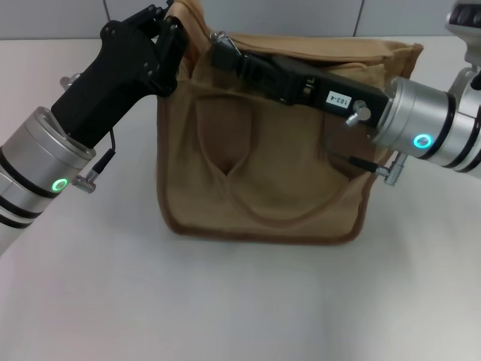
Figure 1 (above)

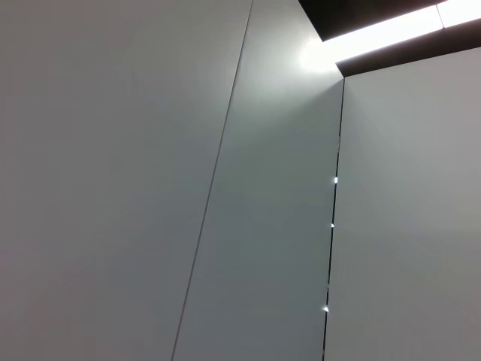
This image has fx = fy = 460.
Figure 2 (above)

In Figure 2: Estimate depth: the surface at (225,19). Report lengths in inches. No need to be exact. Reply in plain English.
Looking through the camera, the surface at (225,19) is about 28 inches away.
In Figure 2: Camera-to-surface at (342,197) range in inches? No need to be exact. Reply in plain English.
The camera sees the surface at (342,197) at a depth of 41 inches.
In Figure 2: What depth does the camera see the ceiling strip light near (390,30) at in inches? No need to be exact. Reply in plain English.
The distance between the lens and the ceiling strip light near (390,30) is 108 inches.
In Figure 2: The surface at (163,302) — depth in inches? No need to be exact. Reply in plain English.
From the lens, the surface at (163,302) is about 21 inches away.
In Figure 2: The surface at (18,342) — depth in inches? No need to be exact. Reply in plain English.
The surface at (18,342) lies at roughly 15 inches from the camera.
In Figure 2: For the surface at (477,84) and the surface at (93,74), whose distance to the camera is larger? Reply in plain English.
Looking at the surface at (477,84) and the surface at (93,74), the one further back is the surface at (477,84).
